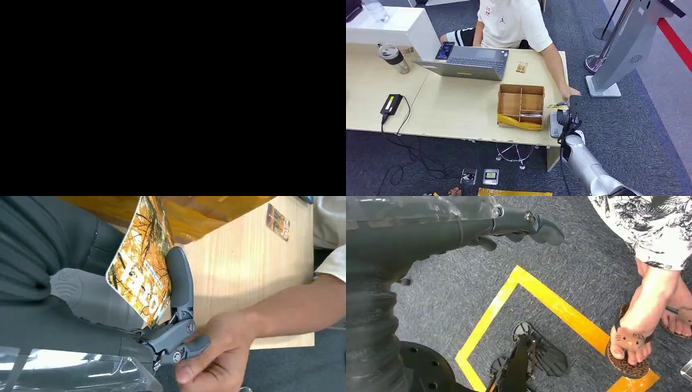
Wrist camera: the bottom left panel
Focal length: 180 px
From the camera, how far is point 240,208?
6.2 inches

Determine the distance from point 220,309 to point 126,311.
5.6 inches

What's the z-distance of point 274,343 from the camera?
13.6 inches

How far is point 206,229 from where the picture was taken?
7.8 inches

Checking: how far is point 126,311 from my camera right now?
7.3 inches

